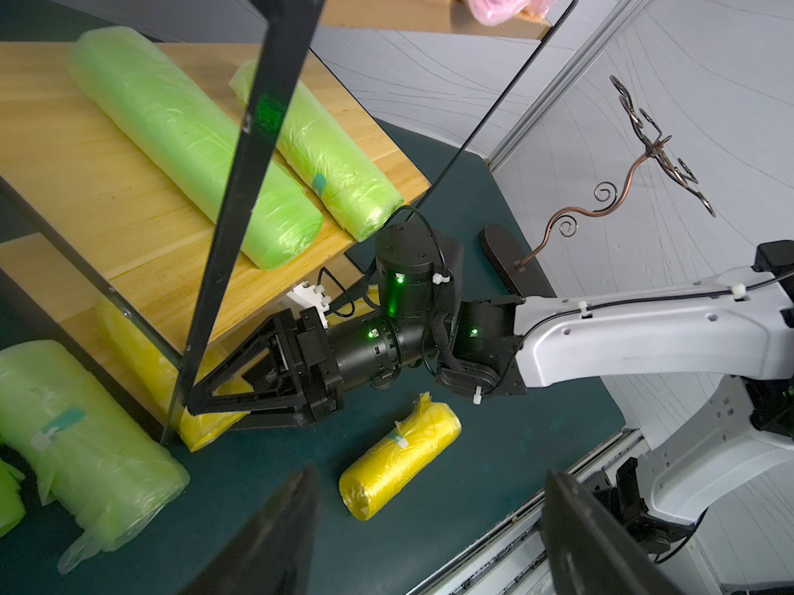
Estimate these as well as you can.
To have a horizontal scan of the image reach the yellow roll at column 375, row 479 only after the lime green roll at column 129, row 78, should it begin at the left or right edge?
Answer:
left
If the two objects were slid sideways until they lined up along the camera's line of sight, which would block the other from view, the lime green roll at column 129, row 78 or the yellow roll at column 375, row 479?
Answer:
the lime green roll
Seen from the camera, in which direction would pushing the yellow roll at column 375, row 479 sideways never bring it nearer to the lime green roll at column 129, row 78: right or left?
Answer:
right
